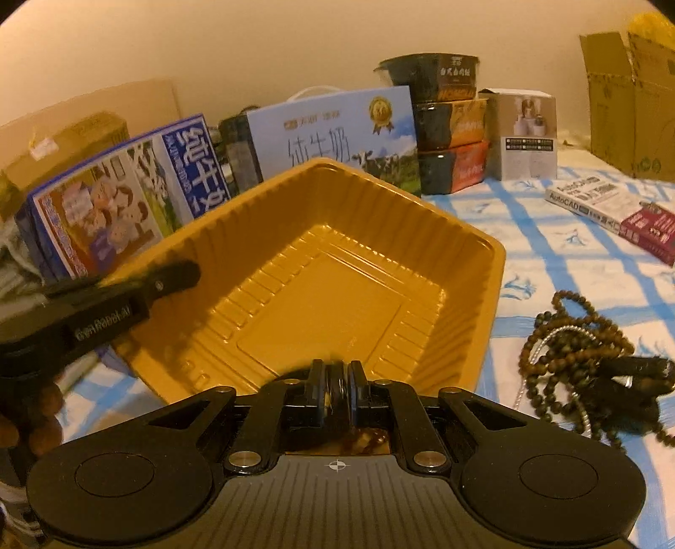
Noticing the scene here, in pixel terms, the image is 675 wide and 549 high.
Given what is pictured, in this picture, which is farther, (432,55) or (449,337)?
(432,55)

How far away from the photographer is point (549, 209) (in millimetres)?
400

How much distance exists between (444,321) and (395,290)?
0.197 feet

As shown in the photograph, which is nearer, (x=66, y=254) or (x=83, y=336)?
(x=83, y=336)

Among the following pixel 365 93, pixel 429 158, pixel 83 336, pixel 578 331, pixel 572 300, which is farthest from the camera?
pixel 429 158

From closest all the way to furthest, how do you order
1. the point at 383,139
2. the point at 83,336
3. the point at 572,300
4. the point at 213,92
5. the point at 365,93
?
the point at 83,336 < the point at 572,300 < the point at 365,93 < the point at 383,139 < the point at 213,92

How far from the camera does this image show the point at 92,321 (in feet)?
0.371

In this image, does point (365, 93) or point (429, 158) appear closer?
point (365, 93)

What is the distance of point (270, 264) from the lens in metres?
0.288

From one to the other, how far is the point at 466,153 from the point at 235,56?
1.042 meters

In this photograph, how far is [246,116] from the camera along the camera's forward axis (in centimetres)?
30.1

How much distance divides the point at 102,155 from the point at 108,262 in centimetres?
11.2

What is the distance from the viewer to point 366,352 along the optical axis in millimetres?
241

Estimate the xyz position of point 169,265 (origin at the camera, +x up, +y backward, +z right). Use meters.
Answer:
(0.017, -0.182, -0.107)

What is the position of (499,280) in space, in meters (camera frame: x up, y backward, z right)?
(0.009, -0.223, 0.127)

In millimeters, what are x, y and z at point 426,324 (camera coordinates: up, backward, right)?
(-28, -265, 78)

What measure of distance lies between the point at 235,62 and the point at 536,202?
1187 mm

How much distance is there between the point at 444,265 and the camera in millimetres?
292

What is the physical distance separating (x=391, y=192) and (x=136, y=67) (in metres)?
1.330

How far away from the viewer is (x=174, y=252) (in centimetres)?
19.0

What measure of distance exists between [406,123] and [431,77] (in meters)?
0.097

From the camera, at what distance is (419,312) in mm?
276

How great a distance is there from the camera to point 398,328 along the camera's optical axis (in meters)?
0.262
